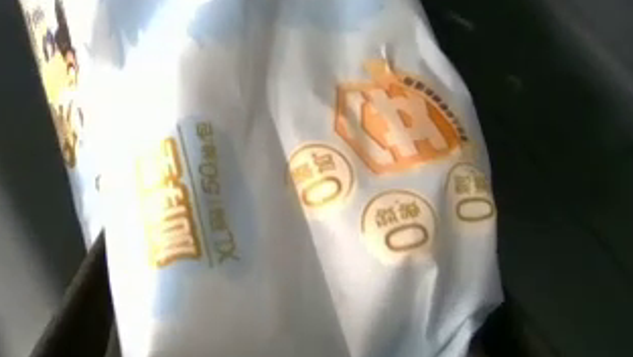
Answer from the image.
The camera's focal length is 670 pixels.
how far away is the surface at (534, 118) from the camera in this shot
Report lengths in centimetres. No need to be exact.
25 centimetres
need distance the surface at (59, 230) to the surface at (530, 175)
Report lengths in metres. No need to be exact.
0.17 metres
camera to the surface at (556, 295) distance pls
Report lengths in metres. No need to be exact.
0.24 metres
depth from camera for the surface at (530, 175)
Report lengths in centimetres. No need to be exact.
26 centimetres
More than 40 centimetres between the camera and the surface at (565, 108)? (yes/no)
no
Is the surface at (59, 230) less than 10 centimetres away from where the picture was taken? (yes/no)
no
